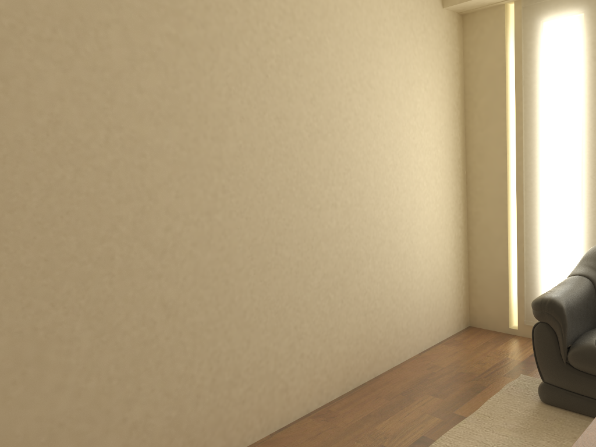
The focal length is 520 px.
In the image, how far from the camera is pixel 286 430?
9.63 feet

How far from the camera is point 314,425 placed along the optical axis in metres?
2.97

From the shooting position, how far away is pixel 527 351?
12.6 feet

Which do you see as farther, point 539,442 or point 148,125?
point 539,442

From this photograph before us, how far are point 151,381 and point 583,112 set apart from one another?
10.8ft

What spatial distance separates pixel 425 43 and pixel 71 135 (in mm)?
2720

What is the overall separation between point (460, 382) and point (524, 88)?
7.25 ft

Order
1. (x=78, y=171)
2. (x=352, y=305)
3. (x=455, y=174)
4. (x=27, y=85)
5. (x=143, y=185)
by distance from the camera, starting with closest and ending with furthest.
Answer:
(x=27, y=85), (x=78, y=171), (x=143, y=185), (x=352, y=305), (x=455, y=174)

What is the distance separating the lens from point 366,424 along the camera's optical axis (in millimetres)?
2944

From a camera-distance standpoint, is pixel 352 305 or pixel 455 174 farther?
pixel 455 174

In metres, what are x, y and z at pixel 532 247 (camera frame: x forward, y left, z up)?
(3.98, -1.81, -0.19)

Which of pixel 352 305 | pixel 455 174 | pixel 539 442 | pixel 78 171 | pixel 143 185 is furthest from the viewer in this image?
pixel 455 174

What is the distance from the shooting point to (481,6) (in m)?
3.97

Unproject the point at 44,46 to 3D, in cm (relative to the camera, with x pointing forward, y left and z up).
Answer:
(200, 98, 69)

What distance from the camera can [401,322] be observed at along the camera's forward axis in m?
3.76

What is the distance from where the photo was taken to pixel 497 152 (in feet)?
13.5

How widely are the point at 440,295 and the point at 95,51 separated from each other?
3.08 meters

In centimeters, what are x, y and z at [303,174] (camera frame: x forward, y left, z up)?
(300, -3, 28)

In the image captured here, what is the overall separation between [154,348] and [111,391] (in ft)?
0.83

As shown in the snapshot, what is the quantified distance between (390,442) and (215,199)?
1582 mm

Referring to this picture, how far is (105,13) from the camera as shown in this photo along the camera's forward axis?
7.07 ft

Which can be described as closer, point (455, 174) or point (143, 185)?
point (143, 185)

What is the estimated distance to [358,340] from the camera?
3422 millimetres
